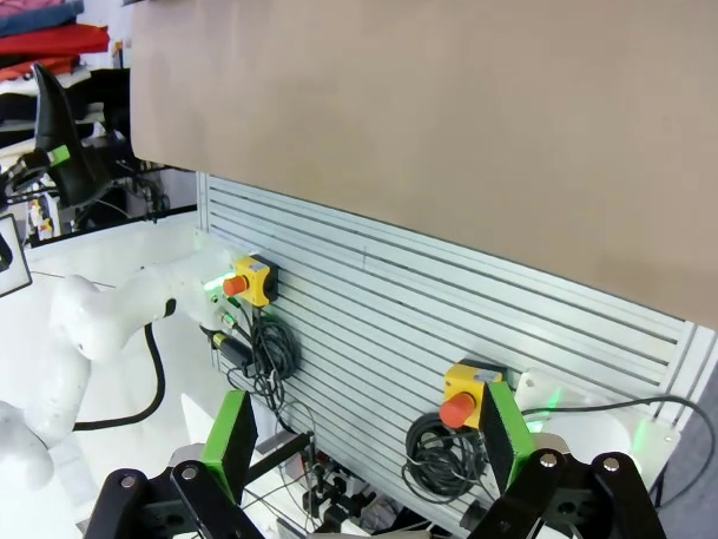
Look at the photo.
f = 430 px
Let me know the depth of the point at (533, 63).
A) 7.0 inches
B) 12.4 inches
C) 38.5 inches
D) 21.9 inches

B)

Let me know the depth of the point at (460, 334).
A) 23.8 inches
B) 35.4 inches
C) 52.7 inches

A)

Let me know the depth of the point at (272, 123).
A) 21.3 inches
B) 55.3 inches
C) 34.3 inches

A)

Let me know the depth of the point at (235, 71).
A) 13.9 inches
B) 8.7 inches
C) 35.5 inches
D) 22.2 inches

D)

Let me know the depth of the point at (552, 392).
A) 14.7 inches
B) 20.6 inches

B)

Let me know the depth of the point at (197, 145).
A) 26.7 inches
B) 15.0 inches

A)

